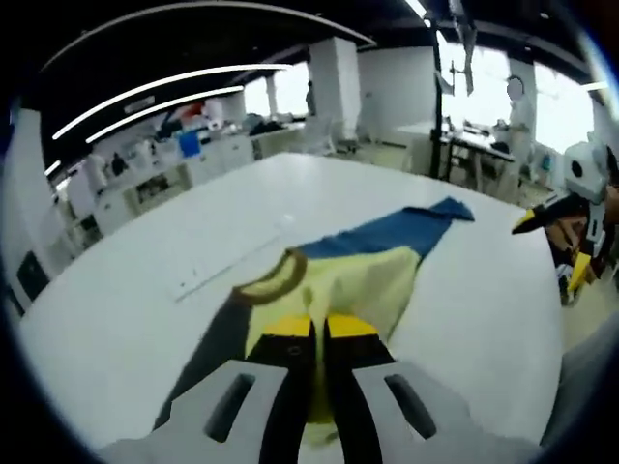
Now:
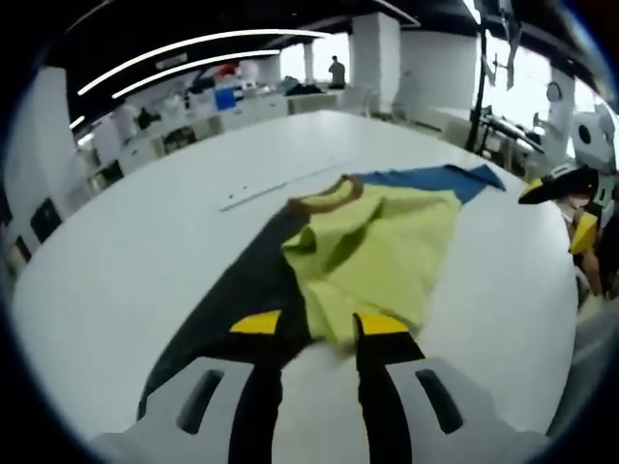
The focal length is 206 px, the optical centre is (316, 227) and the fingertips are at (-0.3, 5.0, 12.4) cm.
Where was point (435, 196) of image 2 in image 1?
[389, 258]
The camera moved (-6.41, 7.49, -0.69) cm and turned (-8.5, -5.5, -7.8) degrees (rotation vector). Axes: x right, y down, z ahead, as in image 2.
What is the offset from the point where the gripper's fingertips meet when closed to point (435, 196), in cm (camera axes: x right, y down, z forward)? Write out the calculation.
Match in image 1: (389, 258)
Lens distortion: too large to triangulate
Depth ≈ 27.2 cm
Right of the camera ≈ 18.0 cm
Down from the camera ≈ -4.6 cm
Offset = (right, down, depth) - fingertips = (18.0, -4.6, 27.2) - (-0.3, 5.0, 12.4) = (18.3, -9.6, 14.8) cm
Is that point where the fingertips would close? no
